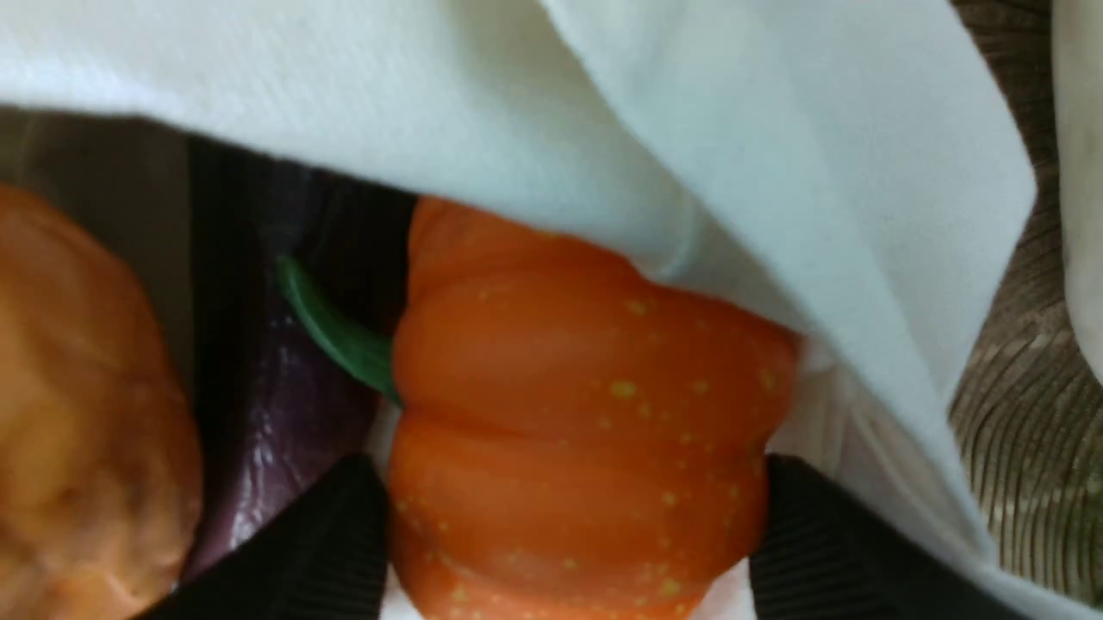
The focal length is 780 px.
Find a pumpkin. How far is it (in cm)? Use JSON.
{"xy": [595, 388], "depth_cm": 8.6}
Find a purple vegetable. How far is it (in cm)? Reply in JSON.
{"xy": [268, 413], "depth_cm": 12.5}
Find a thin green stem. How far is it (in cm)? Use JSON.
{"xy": [332, 331], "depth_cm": 12.0}
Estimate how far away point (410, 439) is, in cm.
9.6
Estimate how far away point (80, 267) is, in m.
0.092
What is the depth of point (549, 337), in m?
0.086
